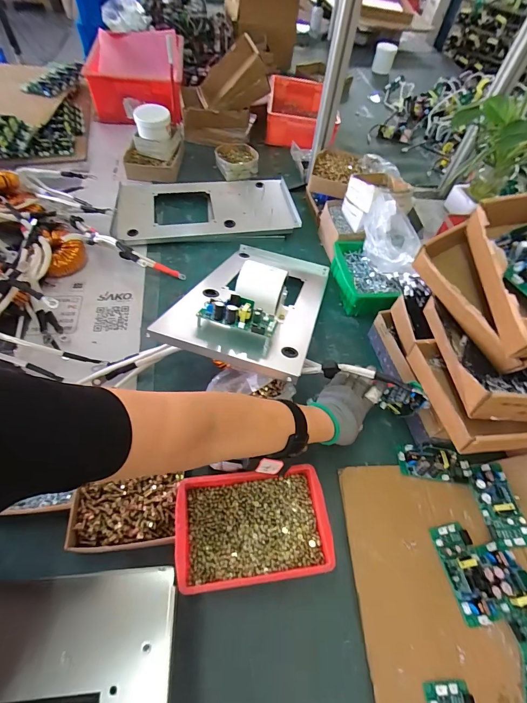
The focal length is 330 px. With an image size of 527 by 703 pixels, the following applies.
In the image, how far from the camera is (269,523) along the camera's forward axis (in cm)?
46.2

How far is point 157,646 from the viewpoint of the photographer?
0.616m

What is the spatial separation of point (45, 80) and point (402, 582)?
161.3 centimetres

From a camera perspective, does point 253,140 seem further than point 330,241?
Yes

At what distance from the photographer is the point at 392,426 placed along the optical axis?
60.4 centimetres

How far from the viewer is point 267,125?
1.063m

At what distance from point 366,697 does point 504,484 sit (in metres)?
0.352

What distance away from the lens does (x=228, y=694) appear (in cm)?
41.5

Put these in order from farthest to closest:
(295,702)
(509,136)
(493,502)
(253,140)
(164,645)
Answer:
(253,140) > (509,136) > (164,645) > (493,502) > (295,702)

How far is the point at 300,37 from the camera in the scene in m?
1.691

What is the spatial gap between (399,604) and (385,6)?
2379 mm

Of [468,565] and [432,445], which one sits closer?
[468,565]

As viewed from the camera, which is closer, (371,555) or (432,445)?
(371,555)

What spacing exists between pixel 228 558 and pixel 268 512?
7.7cm

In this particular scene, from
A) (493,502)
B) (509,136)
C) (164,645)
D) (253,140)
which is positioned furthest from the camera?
(253,140)

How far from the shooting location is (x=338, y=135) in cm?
119.0

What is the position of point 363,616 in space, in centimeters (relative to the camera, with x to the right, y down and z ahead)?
(13.4, 35.6, 44.8)

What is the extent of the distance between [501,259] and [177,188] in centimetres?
77.9

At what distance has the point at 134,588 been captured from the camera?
66.3cm

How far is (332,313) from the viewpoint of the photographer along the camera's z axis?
73.9cm

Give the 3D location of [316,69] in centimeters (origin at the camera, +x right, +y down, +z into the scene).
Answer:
(23.0, -123.0, 145.5)

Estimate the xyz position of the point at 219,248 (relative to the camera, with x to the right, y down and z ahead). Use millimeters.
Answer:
(-109, -257, 830)

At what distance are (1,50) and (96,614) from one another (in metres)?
2.419
